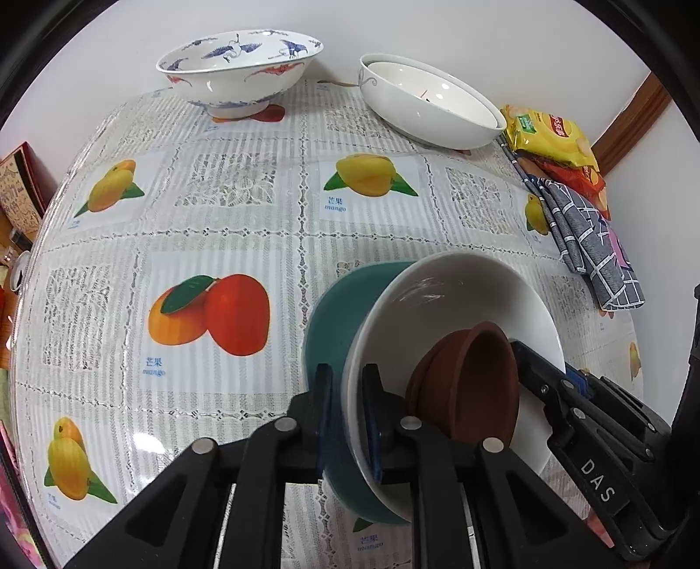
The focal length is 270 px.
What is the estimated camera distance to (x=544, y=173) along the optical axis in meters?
0.34

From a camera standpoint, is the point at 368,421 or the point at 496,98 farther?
the point at 496,98

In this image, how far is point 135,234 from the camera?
0.15 m

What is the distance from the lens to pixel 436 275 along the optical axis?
119 mm

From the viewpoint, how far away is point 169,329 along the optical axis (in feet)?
0.47

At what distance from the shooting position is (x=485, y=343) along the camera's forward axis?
0.383 ft

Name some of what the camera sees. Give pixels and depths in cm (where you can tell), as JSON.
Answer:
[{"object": "teal plate", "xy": [333, 315], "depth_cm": 12.6}, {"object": "white deep plate", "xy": [460, 298], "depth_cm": 13.2}, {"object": "brown bowl", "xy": [477, 385], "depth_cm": 12.3}, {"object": "folded grey checked cloth", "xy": [586, 237]}, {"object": "blue-patterned bowl", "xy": [239, 66]}]

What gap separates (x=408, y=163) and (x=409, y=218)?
70 mm

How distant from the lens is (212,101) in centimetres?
17.6

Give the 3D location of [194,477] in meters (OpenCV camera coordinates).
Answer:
(-0.040, 0.045, 0.051)

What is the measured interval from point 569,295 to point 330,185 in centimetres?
29.7

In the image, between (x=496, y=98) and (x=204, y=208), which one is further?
(x=496, y=98)

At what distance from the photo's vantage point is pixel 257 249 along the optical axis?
0.17 m

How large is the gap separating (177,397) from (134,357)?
0.04 metres

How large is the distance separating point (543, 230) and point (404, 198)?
218mm

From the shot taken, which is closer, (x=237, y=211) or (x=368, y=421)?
(x=368, y=421)

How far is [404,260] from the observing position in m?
0.20

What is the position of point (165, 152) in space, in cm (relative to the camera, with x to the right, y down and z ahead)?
(-17.6, -14.8, 18.7)
